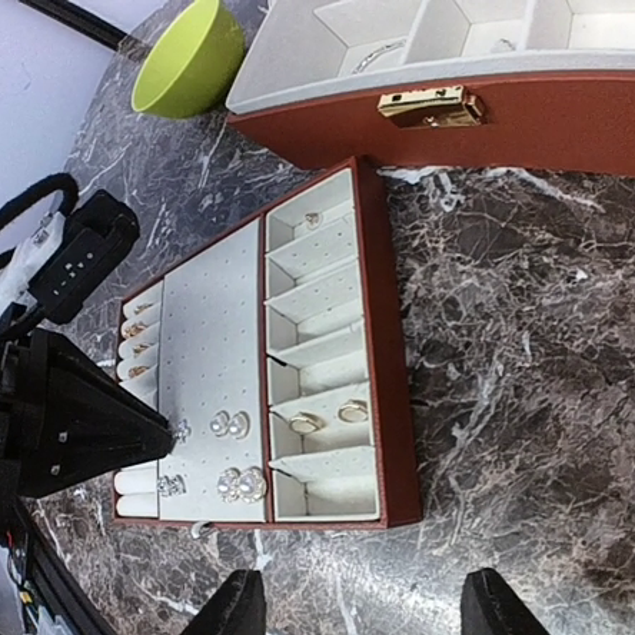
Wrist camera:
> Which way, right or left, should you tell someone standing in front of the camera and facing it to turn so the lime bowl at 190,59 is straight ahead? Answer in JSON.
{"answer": "right"}
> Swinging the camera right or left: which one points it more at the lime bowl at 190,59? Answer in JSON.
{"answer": "left"}
